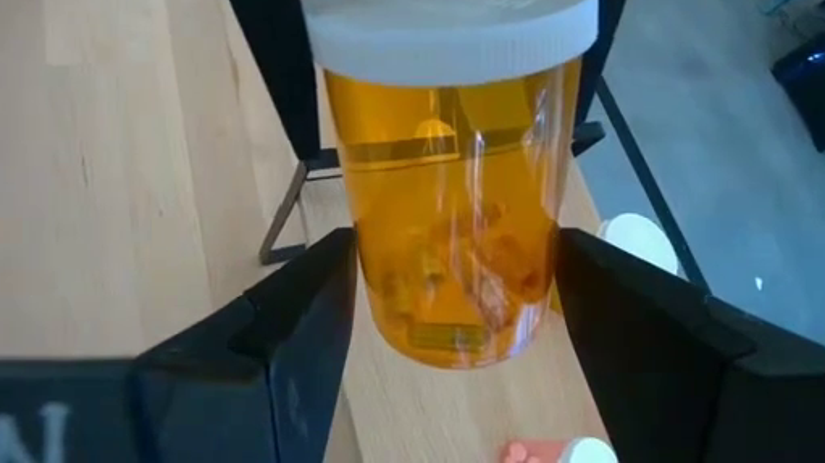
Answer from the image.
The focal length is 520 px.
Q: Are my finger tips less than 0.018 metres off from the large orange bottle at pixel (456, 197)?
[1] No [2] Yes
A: 1
